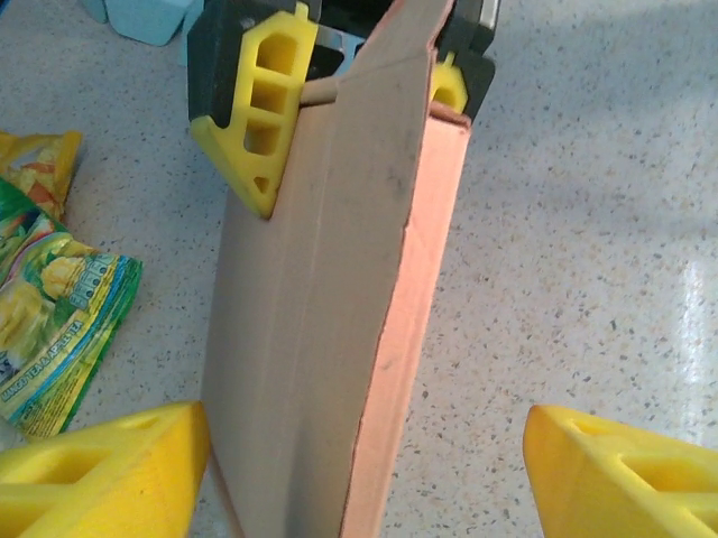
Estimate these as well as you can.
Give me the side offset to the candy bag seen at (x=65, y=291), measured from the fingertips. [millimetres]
Left 192 mm
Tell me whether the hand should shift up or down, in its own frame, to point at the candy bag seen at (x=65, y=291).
Down
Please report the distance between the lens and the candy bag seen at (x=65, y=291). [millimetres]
~277 mm
